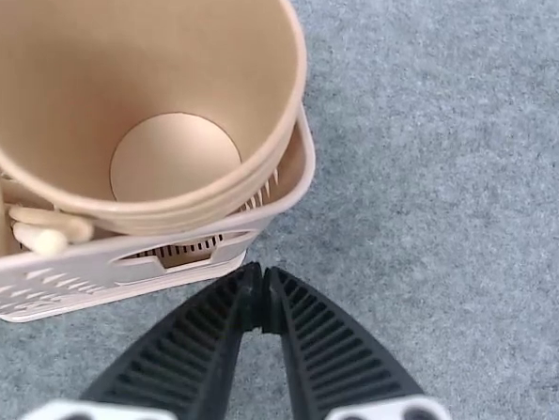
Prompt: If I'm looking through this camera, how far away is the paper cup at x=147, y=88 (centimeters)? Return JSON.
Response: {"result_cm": 16.2}

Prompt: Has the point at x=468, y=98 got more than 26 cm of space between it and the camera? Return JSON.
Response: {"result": true}

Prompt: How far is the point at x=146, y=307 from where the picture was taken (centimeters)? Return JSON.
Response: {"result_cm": 25.6}

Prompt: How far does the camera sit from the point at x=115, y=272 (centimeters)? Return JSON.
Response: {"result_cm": 17.0}

